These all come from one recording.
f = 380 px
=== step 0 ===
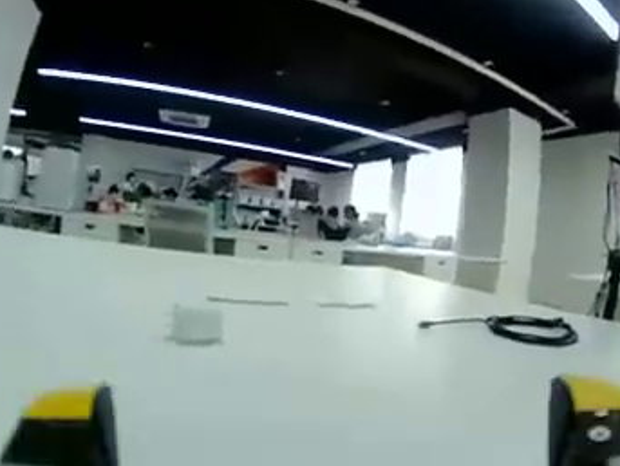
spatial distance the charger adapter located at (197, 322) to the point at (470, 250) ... 465 centimetres
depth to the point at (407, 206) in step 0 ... 583 centimetres
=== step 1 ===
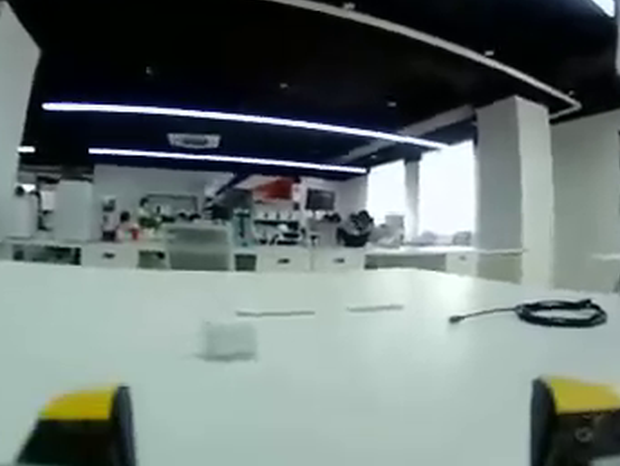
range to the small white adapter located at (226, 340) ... 37 centimetres
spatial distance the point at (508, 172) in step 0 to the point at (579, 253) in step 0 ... 146 centimetres
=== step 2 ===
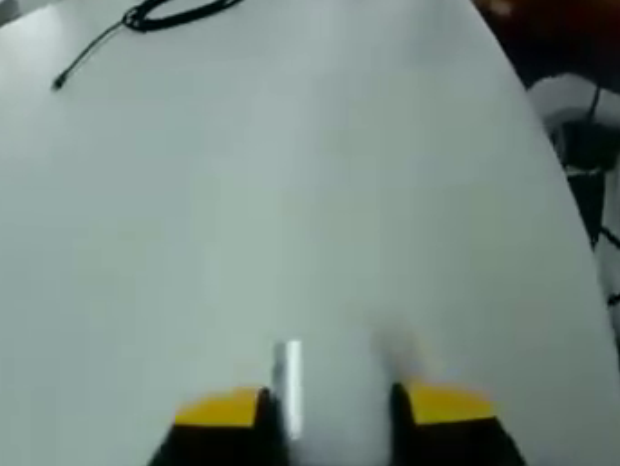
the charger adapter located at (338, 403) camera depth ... 10 centimetres
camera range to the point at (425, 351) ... 14 centimetres
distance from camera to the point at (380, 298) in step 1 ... 77 centimetres
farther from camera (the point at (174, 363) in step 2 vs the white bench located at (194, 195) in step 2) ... the white bench located at (194, 195) in step 2
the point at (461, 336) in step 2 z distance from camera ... 14 centimetres
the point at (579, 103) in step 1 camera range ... 396 centimetres
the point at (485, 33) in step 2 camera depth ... 28 centimetres
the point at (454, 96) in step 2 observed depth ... 22 centimetres
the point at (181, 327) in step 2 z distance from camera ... 15 centimetres
